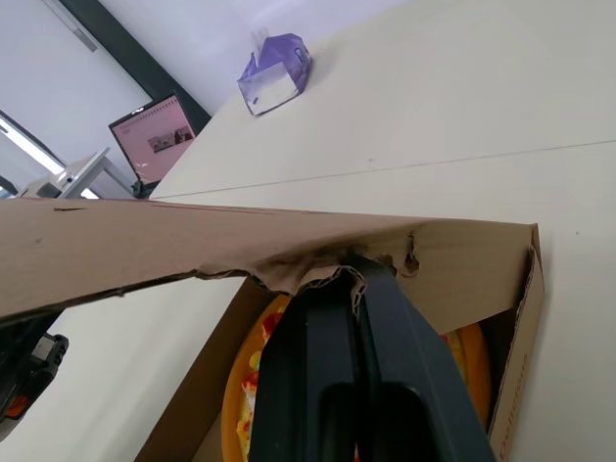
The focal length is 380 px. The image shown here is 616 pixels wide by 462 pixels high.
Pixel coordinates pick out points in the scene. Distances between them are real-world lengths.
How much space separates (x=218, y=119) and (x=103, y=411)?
23.80 inches

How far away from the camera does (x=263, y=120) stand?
64.1 centimetres

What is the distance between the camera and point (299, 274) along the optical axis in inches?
2.88

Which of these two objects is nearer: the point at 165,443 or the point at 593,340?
the point at 593,340

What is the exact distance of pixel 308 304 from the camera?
0.067 meters

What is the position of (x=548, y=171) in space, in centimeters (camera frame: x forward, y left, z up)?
(24.6, -15.6, 3.8)

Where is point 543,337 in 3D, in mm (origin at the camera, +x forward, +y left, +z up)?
(183, -114, -51)

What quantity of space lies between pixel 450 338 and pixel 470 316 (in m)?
0.040

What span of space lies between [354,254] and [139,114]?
48.36 inches

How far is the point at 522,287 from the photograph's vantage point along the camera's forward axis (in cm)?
16.9

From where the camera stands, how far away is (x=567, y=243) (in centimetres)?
20.6

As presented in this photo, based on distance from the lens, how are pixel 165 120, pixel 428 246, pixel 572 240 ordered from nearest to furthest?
pixel 428 246 < pixel 572 240 < pixel 165 120

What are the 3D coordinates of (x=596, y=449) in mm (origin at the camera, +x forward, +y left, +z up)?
(148, -113, -85)

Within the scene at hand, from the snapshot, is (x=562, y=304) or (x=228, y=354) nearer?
(x=562, y=304)

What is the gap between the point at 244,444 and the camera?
0.229 meters

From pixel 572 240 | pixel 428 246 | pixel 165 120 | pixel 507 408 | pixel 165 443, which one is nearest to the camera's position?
pixel 428 246

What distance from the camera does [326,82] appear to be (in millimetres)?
582

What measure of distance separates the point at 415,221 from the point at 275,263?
46 mm

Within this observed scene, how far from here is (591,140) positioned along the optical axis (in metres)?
0.242

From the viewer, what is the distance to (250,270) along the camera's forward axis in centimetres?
6.8

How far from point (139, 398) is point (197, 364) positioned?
129 mm

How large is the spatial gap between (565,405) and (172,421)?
23.1 cm

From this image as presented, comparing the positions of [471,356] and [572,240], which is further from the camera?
[572,240]
